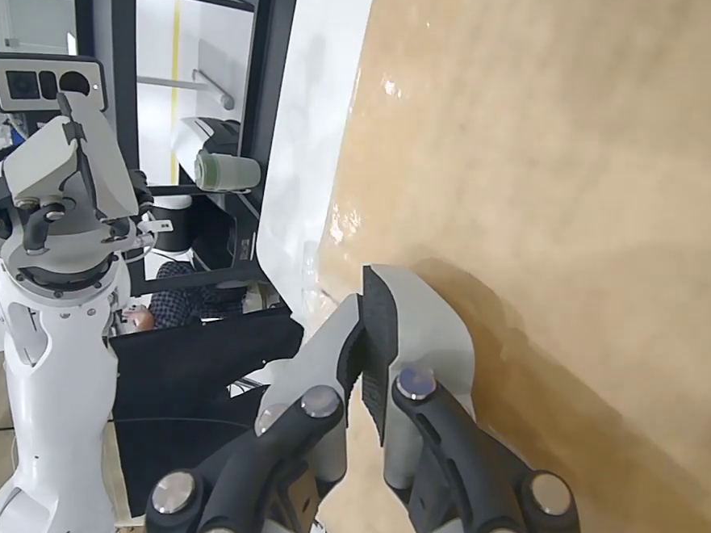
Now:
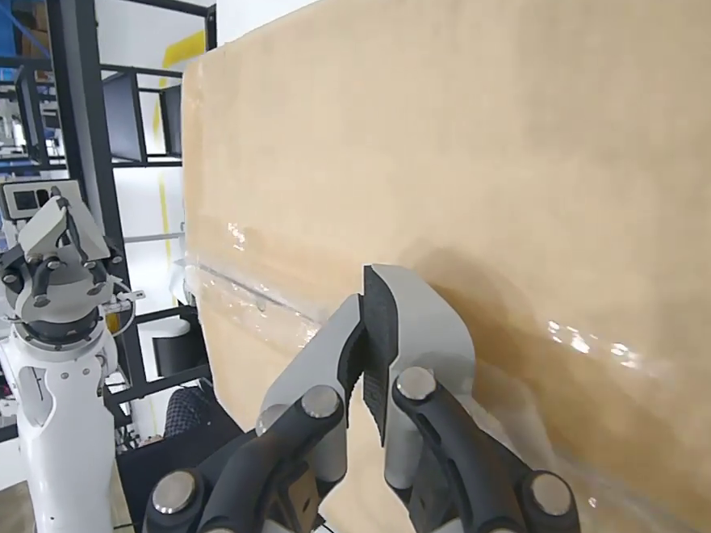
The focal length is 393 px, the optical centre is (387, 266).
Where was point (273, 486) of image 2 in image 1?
on the gripper
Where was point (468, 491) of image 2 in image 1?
on the gripper
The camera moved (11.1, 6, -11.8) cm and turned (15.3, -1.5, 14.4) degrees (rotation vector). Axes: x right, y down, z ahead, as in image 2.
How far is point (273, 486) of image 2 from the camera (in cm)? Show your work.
Match in image 1: it moves with the camera, so can't triangulate
Depth ≈ 6.7 cm
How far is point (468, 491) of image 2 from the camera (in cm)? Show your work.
Match in image 1: it moves with the camera, so can't triangulate
Depth ≈ 6.5 cm
